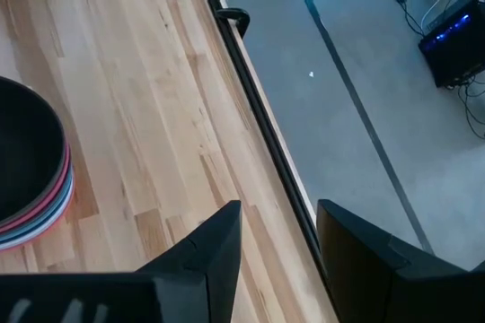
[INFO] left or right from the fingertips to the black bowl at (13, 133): left
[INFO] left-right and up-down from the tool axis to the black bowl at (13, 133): left 28.6cm; down 2.9cm
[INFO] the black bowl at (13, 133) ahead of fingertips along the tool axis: 22.1cm
